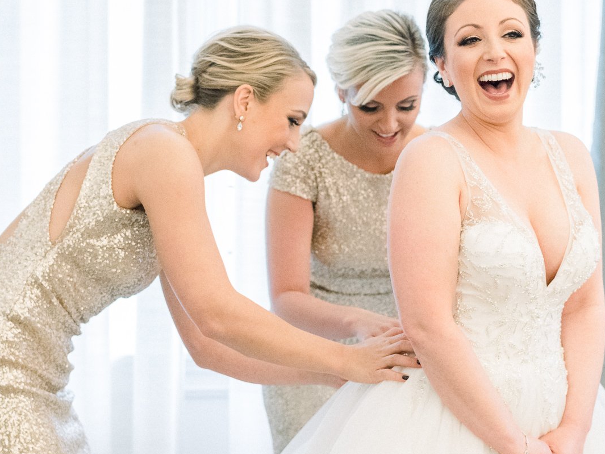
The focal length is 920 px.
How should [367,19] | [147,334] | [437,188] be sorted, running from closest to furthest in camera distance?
[437,188] → [367,19] → [147,334]

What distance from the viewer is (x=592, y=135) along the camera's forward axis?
9.49 feet

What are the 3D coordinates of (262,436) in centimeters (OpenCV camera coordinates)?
(-13, 67, 294)

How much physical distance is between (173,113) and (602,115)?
134 centimetres

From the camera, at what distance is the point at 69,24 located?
111 inches

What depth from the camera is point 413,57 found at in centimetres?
198

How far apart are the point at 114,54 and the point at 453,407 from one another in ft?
5.94

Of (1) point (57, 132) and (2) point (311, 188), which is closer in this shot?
(2) point (311, 188)

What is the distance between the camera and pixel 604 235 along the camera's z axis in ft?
9.46

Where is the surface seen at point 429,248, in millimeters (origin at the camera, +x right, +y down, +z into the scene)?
(203, 34, 1481)

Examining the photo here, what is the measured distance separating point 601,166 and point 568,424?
4.78 feet

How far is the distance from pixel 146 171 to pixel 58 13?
58.2 inches

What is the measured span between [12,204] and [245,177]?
1.36 metres

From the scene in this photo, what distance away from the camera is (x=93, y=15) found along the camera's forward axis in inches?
111

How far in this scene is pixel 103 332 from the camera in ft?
9.27

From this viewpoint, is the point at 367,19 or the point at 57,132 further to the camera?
the point at 57,132

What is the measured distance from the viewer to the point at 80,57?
283 cm

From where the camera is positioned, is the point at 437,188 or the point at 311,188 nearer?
the point at 437,188

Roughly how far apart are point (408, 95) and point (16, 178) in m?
1.39

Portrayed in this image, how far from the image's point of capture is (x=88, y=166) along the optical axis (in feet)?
5.42

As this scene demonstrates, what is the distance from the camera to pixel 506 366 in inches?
61.6

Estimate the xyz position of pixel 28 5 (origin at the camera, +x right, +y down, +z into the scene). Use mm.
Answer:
(-854, -691, 2829)

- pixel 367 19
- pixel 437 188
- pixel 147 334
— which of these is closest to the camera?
pixel 437 188
